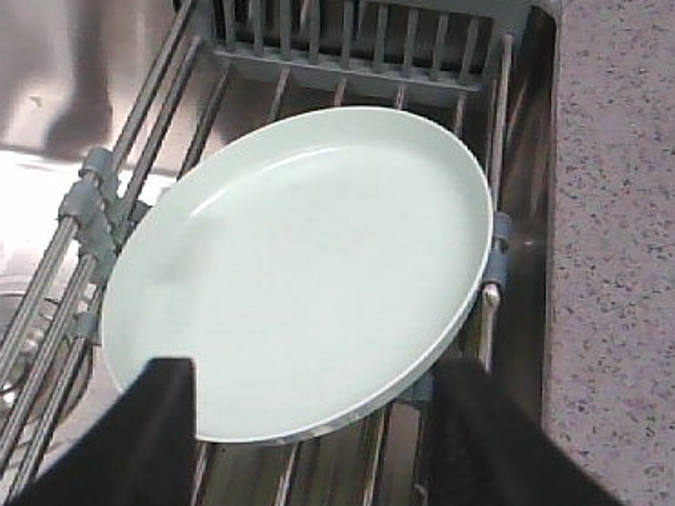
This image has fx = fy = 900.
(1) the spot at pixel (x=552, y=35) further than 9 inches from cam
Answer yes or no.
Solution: Yes.
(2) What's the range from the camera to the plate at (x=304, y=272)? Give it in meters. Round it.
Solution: ~0.38 meters.
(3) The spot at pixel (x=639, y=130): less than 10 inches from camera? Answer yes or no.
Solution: No.
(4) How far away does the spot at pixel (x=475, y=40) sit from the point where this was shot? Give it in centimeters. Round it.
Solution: ~45 centimeters.
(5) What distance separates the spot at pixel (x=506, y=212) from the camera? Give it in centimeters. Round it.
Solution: ~38 centimeters.
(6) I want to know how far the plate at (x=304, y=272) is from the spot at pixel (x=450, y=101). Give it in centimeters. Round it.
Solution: ~15 centimeters.
